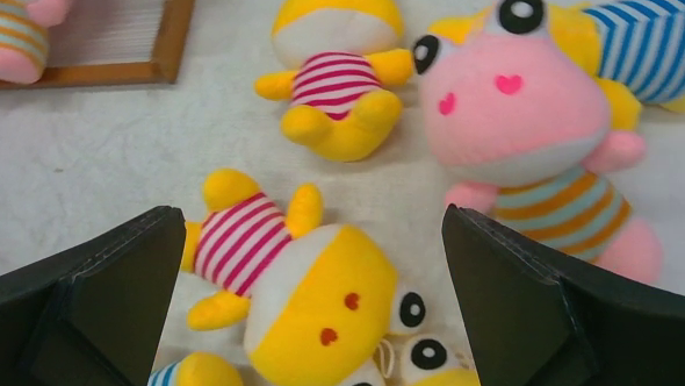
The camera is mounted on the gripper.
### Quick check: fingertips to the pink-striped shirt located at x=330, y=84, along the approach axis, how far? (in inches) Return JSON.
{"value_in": 8.0}

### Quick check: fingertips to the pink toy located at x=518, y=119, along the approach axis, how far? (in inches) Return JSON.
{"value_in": 4.0}

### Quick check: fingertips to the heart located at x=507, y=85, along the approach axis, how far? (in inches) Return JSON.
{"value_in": 4.7}

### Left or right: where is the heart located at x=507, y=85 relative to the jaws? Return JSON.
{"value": "right"}

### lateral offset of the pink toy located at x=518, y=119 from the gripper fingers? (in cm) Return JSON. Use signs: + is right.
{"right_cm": 12.1}

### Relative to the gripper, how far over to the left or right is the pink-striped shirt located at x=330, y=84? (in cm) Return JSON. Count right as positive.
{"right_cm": 1.7}

